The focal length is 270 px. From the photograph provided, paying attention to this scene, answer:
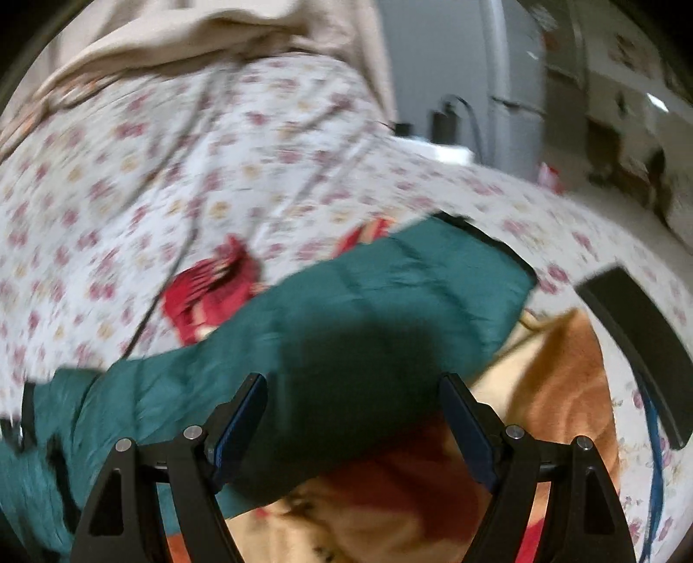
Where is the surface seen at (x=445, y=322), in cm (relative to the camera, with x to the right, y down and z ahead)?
(5.2, 0.9, 13.9)

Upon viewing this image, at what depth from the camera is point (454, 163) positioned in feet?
1.299

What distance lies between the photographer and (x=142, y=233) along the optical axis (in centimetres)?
26.8

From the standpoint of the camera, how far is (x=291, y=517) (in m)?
0.123

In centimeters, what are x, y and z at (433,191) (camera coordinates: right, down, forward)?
(10.8, -14.7, 30.6)

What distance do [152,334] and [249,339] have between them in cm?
22.2

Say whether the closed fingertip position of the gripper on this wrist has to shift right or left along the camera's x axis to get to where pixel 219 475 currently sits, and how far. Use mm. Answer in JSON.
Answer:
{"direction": "left", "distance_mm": 39}

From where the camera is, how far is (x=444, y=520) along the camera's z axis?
3.40 inches

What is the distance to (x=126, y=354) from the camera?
25.1cm

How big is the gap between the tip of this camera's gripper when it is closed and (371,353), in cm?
1.7

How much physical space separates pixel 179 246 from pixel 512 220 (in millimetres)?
390

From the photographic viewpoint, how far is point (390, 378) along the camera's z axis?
0.413ft

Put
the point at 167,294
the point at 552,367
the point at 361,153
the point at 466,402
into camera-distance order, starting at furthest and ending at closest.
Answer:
the point at 361,153
the point at 167,294
the point at 552,367
the point at 466,402

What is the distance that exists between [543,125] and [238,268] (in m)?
1.137

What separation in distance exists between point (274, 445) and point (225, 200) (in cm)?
30.2

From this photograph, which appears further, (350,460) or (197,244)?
(197,244)

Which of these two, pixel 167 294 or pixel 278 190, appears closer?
pixel 167 294

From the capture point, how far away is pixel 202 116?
0.885 ft

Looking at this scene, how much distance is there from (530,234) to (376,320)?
0.680 feet

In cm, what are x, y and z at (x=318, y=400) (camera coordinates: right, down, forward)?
(-1.4, 4.5, 12.2)

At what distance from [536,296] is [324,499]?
20.2 cm

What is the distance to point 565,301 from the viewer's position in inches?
6.32

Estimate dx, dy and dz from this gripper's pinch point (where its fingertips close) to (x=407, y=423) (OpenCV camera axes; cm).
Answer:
(2.8, 2.1, -0.9)

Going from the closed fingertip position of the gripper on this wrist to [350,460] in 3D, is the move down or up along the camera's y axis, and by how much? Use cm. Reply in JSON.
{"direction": "down", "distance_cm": 4.0}

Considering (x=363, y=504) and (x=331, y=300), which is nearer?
(x=363, y=504)

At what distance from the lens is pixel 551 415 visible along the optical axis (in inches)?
3.82

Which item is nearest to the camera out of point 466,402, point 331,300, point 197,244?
point 466,402
